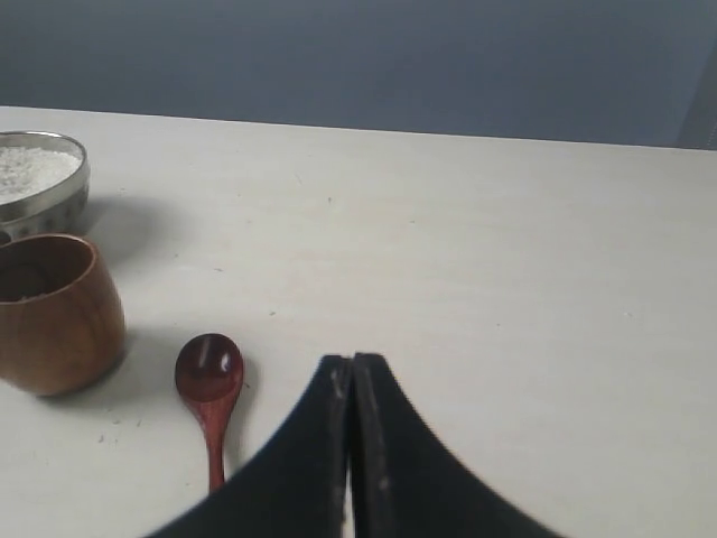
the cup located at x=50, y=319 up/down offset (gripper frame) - down by 7 centimetres
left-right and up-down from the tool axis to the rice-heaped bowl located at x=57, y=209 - left by 22 centimetres, down by 5 centimetres
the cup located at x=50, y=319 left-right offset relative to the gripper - left by 16 centimetres
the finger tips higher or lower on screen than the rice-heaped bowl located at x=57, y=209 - lower
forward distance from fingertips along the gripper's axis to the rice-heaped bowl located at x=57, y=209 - 31 centimetres
